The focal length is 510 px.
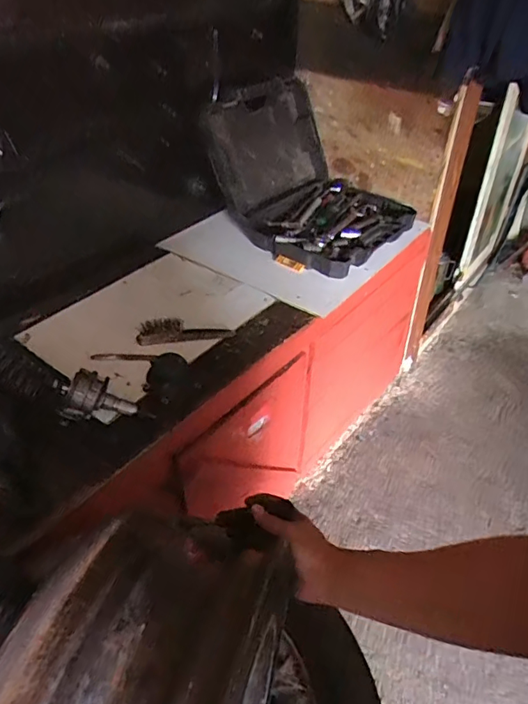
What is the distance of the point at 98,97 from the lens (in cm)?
112.7

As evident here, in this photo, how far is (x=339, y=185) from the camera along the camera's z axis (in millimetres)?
1626

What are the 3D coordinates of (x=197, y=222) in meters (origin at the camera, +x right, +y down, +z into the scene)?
(-0.186, -0.363, 1.428)

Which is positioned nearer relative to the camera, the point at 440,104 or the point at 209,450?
the point at 209,450

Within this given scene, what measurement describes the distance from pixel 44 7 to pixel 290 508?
1024 millimetres

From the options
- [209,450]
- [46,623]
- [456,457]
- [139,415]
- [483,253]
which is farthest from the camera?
[483,253]

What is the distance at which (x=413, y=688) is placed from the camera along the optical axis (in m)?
1.216

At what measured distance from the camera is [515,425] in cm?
186.7

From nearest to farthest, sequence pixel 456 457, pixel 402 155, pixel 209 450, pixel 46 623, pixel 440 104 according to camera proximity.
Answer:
pixel 46 623, pixel 209 450, pixel 440 104, pixel 402 155, pixel 456 457

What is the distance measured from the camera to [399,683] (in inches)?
48.28

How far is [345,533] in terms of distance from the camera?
152.0cm

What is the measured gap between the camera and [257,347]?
44.15 inches

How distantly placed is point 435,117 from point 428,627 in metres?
1.297

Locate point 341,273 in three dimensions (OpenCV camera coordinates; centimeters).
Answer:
(20.1, -20.6, 133.2)

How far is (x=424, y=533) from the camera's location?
1.528 meters

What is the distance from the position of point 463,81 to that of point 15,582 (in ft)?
4.758

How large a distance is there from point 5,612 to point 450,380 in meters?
1.714

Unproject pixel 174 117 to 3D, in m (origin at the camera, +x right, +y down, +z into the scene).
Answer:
(-0.222, -0.580, 1.261)

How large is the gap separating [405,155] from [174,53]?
70.4cm

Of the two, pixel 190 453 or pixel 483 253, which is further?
pixel 483 253

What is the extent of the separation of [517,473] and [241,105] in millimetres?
1429

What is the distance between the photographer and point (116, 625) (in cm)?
36.6

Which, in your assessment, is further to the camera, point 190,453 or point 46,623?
point 190,453
